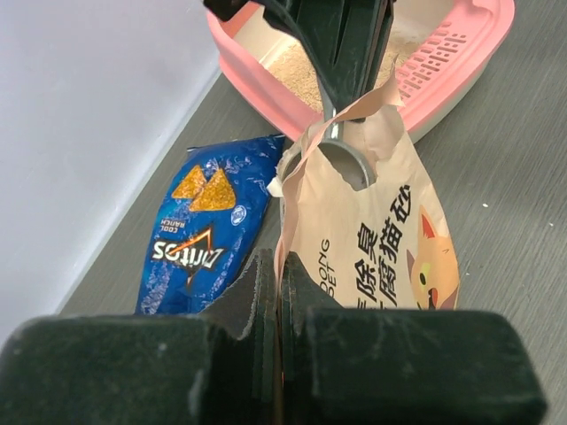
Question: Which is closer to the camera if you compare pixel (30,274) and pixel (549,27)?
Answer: Between pixel (30,274) and pixel (549,27), the lens is nearest to pixel (549,27).

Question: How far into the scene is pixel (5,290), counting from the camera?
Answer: The range from the camera to pixel (5,290) is 56.6 centimetres.

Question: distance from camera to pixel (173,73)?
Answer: Measured from the camera, pixel (173,73) is 63.2 centimetres away.

